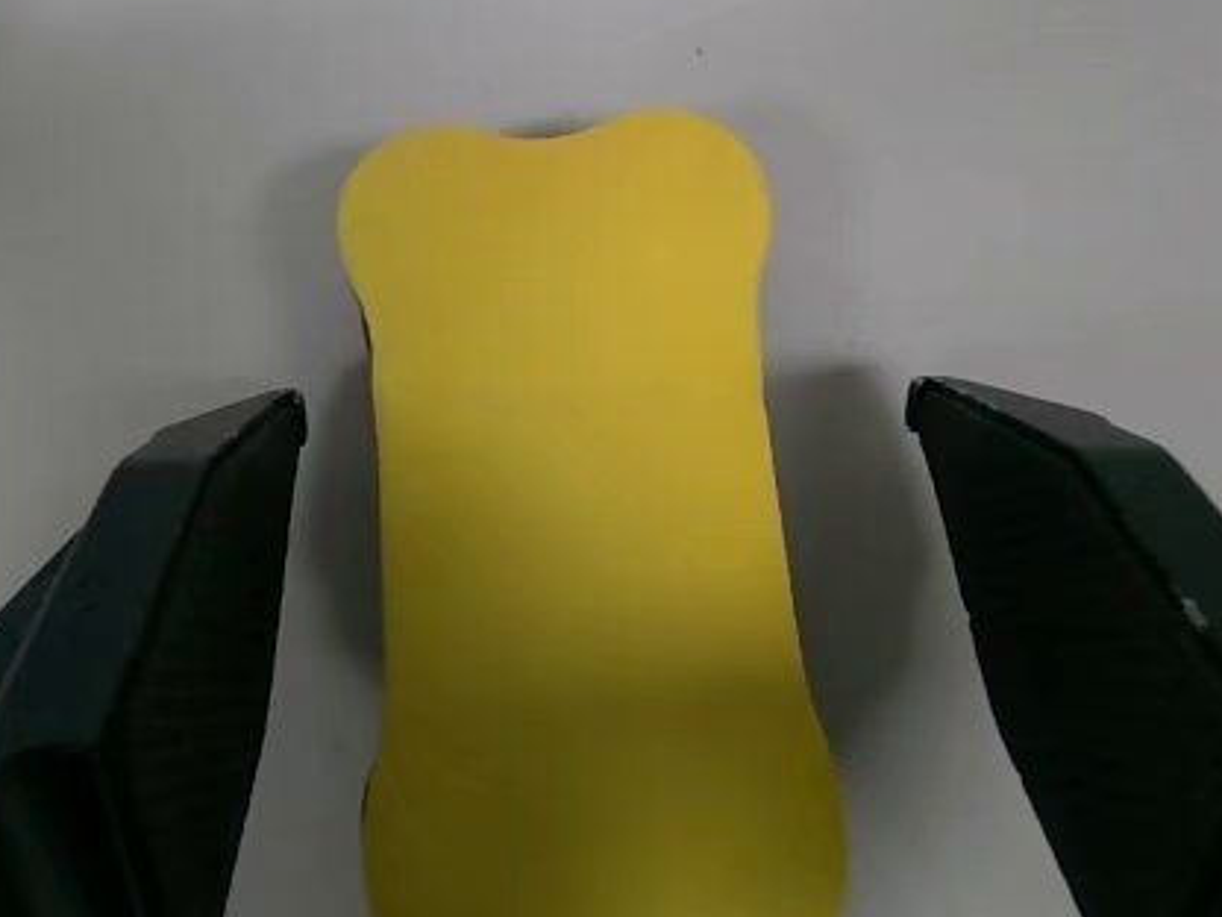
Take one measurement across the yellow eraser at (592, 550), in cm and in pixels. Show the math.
Real size ≈ 3.1 cm
Opposite edges: (384, 563), (783, 540)
Apparent size = √((783 − 384)² + (563 − 540)²) = 400 px
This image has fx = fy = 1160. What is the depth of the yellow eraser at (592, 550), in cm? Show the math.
Distance from the camera = focal length × real size / apparent size = 1160 × 3.1 / 400 = 9.0 cm
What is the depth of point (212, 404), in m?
0.105
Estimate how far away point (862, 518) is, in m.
0.106
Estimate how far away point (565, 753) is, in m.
0.087
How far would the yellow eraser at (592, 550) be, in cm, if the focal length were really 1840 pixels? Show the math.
Distance from the camera = focal length × real size / apparent size = 1840 × 3.1 / 400 = 14.3 cm
